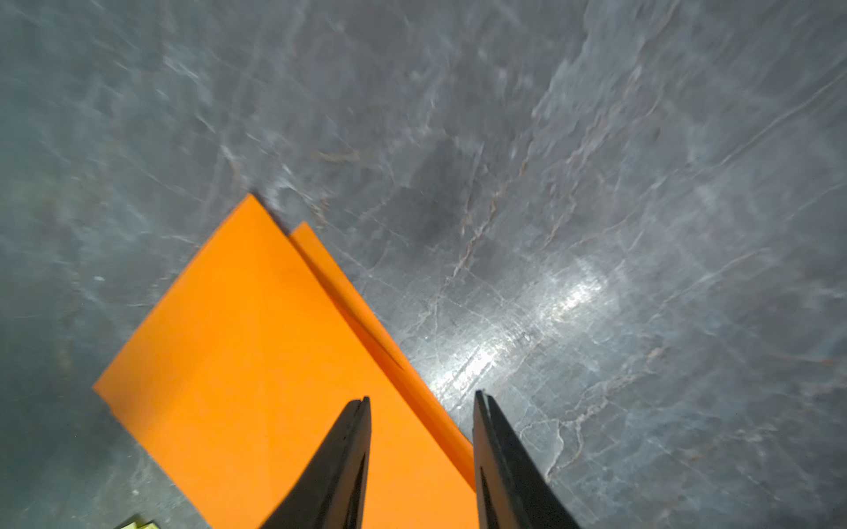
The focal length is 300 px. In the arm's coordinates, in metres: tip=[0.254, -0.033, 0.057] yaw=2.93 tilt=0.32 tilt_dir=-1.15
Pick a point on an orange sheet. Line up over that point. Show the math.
Orange sheet: pixel (236, 373)
Going straight down, the gripper lands at: (438, 345)
Gap right in the picture ≈ -0.119 m
Gap up in the picture ≈ -0.030 m
Picture right, in the arm's axes = (cos(yaw), sin(yaw)) = (cos(2.93), sin(2.93)) = (-0.978, 0.210)
Picture up, in the arm's axes = (-sin(yaw), cos(yaw)) = (-0.210, -0.978)
Move = gap right · picture right + gap up · picture up = -0.119 · (-0.978, 0.210) + (-0.030) · (-0.210, -0.978) = (0.123, 0.004) m
Goal = tip + move = (0.254, -0.033) + (0.123, 0.004) = (0.377, -0.029) m
Distance to move = √(0.123² + 0.004²) = 0.123 m
Already lined up (within 0.02 m)? 0.123 ≥ 0.02, so no
